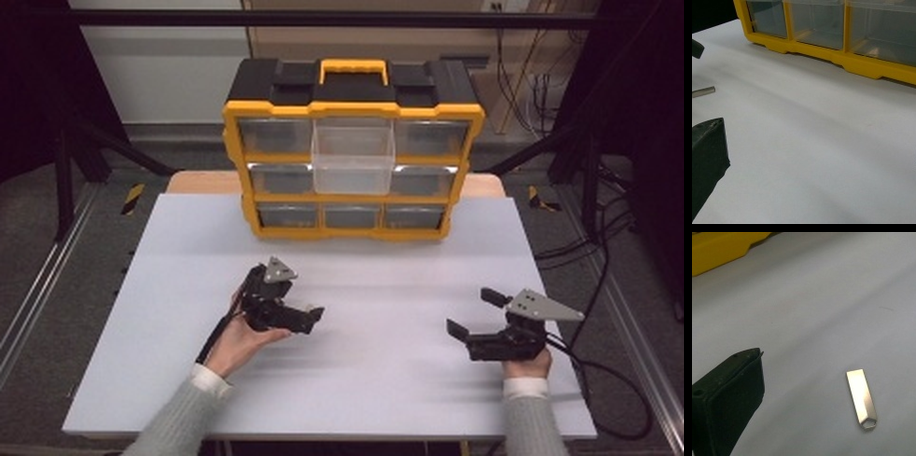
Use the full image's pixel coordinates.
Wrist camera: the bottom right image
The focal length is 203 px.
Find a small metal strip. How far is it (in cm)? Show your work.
Pixel: (861, 398)
Endpoints: (854, 370), (870, 429)
Apparent size = sqrt((870 - 854)^2 + (429 - 370)^2) = 61 px
Actual size ≈ 3.8 cm
Distance from the camera = focal length * actual size / apparent size = 203 * 3.8 / 61 = 12.6 cm
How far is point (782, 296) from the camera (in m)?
0.169
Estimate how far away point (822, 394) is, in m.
0.132
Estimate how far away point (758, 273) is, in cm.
18.0
